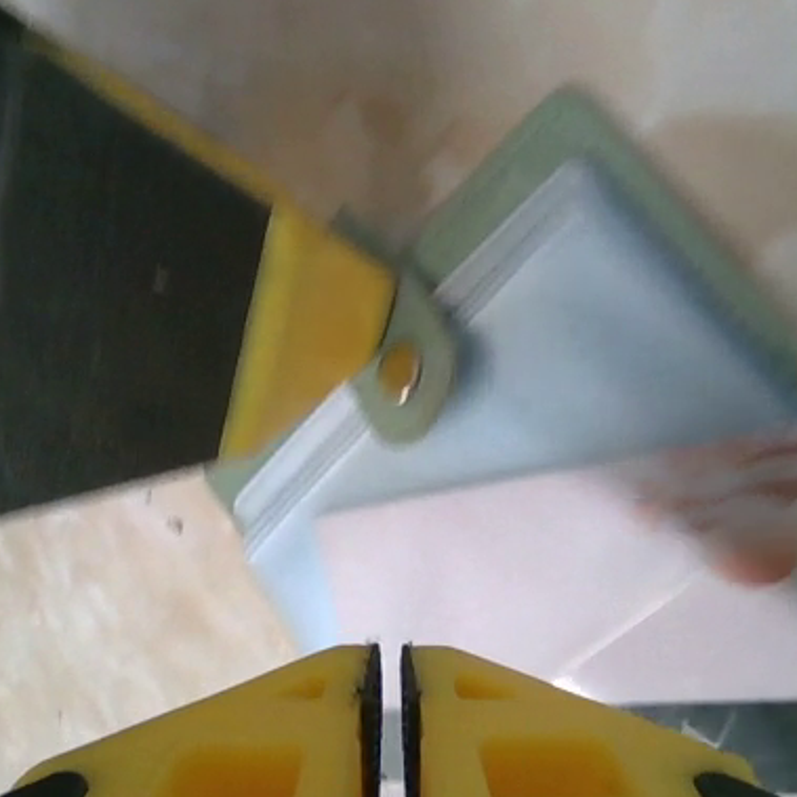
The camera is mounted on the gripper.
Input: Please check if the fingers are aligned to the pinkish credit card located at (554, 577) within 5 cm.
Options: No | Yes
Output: Yes
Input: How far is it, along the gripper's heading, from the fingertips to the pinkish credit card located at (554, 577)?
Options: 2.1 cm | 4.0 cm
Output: 4.0 cm
